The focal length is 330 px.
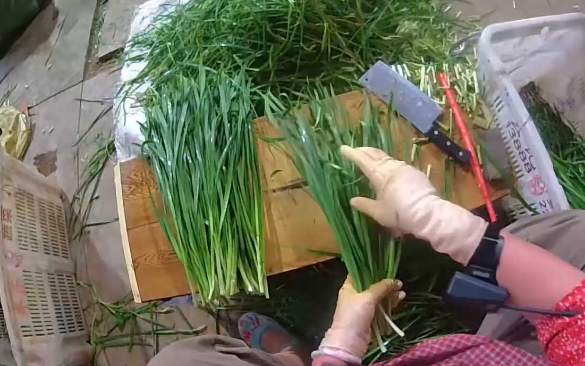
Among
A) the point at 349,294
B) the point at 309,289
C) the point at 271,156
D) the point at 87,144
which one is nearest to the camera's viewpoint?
the point at 349,294

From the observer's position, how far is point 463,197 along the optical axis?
1.857 feet

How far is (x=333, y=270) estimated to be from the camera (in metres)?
0.713

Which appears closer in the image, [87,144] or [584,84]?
[584,84]

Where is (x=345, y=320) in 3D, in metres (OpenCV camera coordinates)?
(0.070, 0.194, 0.426)

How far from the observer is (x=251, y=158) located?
627 millimetres

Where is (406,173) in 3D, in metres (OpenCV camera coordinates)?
(0.147, -0.010, 0.406)

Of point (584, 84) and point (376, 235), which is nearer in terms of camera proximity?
point (376, 235)

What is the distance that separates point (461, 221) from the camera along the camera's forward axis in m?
0.339

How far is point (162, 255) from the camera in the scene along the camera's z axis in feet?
2.001

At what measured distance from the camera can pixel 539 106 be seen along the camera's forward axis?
0.839 metres

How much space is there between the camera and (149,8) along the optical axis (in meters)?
1.131

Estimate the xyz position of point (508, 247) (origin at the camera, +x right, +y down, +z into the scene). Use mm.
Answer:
(237, 78, 301)

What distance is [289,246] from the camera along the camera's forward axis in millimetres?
585

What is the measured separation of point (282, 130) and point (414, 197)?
0.282 meters

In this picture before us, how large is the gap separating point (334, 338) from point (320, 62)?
623 millimetres

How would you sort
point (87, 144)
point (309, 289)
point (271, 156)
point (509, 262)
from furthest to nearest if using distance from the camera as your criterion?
point (87, 144) → point (309, 289) → point (271, 156) → point (509, 262)

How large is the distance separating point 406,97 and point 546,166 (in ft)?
1.036

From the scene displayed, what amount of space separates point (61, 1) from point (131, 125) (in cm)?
123.4

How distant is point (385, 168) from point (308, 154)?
15.7 cm

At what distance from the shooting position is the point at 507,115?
553 millimetres

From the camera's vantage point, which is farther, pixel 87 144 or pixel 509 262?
pixel 87 144

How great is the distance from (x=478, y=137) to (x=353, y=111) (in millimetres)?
269
